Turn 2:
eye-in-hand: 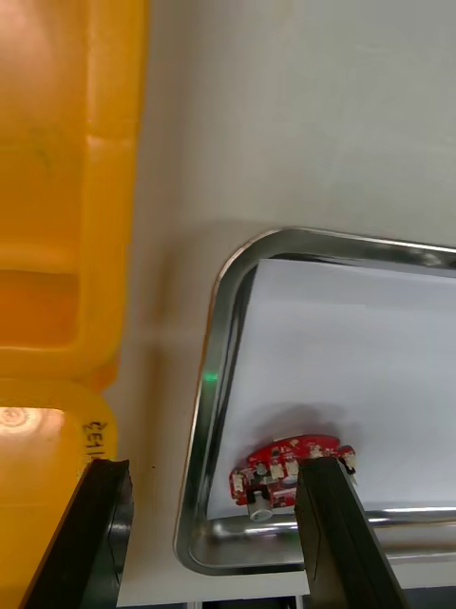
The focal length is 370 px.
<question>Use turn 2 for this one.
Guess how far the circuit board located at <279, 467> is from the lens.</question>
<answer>10.0 inches</answer>
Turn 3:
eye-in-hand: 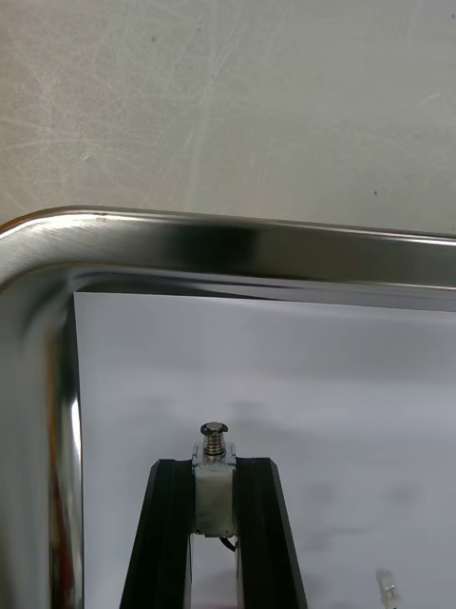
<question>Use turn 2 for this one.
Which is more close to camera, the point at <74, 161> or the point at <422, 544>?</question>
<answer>the point at <74, 161></answer>
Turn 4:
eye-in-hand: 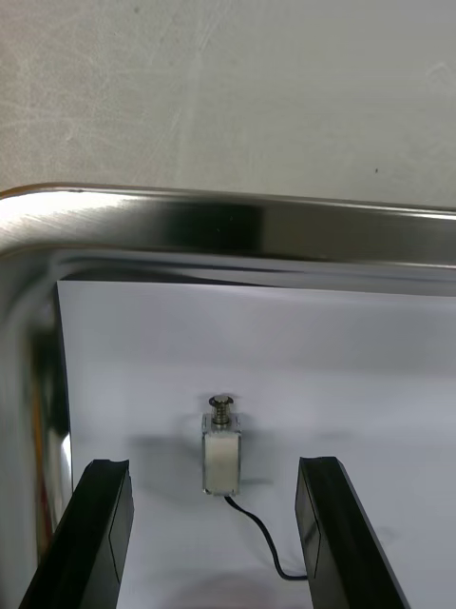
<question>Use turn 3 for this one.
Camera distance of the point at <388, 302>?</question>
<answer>4.3 inches</answer>
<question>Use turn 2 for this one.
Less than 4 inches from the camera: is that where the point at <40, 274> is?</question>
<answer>nope</answer>
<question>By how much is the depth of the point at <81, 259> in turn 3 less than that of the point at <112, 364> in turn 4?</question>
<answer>1.2 inches</answer>
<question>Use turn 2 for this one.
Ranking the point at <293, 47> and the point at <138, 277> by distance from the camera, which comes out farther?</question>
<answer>the point at <138, 277></answer>
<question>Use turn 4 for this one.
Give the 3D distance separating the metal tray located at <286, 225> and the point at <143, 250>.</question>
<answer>1.1 inches</answer>
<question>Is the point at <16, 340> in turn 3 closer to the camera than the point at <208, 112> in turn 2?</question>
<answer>yep</answer>
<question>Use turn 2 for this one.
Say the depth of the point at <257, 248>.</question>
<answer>6.9 inches</answer>
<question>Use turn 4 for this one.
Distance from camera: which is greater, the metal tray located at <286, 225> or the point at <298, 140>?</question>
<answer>the point at <298, 140></answer>
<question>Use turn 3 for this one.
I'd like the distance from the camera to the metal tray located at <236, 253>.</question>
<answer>3.1 inches</answer>
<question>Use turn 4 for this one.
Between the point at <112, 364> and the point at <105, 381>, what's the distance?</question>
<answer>0.2 inches</answer>
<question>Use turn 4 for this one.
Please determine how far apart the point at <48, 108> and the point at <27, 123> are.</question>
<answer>0.3 inches</answer>
